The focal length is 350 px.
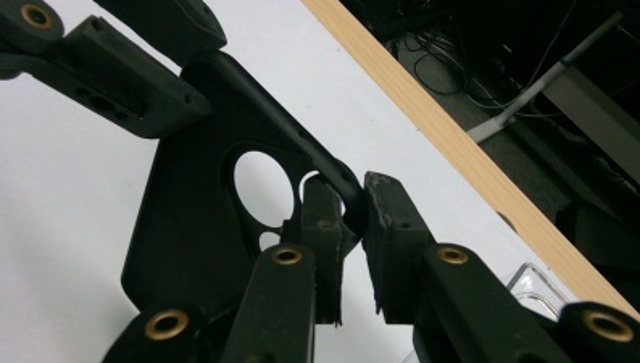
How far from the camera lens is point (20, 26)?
2.77 inches

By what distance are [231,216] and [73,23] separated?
0.33 metres

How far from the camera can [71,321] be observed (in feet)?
0.68

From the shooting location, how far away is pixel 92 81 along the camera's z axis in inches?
3.32

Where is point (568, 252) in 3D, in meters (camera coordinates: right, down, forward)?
(0.296, 0.085, 0.414)

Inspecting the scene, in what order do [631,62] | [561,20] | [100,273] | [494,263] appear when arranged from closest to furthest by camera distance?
[100,273] < [494,263] < [631,62] < [561,20]

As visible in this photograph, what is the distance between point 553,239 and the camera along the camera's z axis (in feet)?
1.37

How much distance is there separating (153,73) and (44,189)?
21.4 centimetres

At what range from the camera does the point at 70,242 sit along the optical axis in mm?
228

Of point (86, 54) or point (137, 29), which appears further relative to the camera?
point (137, 29)

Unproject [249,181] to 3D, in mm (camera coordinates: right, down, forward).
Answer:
(-60, 0, 298)

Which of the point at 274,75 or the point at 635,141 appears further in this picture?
the point at 635,141

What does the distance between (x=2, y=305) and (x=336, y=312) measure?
0.23m

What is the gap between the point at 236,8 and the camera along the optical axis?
1.364 ft

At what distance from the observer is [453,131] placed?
46.7 cm

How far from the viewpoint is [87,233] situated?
235 millimetres

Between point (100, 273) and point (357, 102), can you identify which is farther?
point (357, 102)

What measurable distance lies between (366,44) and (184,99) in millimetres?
465

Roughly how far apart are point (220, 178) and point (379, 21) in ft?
5.46

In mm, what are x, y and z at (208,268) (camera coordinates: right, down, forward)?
(-43, 34, 136)

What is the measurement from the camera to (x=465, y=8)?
1.76 metres

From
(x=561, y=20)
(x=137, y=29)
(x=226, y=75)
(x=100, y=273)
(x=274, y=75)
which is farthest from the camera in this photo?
(x=561, y=20)

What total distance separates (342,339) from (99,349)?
156 mm
